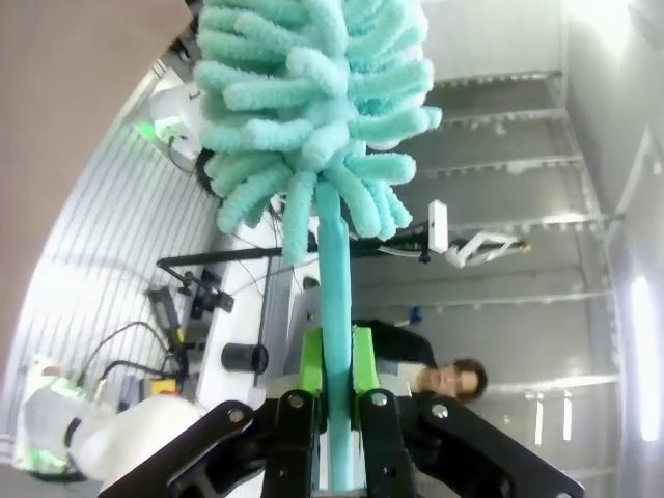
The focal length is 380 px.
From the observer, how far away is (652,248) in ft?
5.693

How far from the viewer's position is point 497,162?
289.8cm

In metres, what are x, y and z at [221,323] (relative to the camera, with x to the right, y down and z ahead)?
(-0.293, 0.180, 0.954)

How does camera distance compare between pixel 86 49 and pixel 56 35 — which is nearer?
pixel 56 35

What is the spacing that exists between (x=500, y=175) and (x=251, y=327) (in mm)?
2540

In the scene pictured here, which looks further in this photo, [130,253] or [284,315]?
[284,315]

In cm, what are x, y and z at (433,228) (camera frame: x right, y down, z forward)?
(14.3, -3.7, 52.2)

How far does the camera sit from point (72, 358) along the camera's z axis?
2.072ft

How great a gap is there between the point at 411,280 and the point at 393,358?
1.110 m

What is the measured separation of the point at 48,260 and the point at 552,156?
3.339 meters

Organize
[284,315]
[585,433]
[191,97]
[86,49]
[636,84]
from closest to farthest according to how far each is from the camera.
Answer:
1. [86,49]
2. [191,97]
3. [284,315]
4. [636,84]
5. [585,433]

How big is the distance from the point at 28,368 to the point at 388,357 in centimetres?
152.2

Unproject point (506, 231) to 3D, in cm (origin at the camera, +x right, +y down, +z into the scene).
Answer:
(131.6, -17.5, 263.6)

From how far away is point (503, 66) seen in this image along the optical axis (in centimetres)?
314.8

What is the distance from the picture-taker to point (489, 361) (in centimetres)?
232.2

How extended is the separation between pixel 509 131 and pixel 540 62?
930 mm

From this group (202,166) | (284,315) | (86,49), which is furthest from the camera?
(284,315)

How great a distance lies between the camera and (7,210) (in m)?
0.418

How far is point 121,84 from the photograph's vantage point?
624mm

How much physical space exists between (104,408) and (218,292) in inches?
16.52

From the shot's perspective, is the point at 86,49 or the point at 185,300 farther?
the point at 185,300

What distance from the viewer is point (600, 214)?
2391 mm

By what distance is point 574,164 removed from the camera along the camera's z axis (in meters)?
2.628
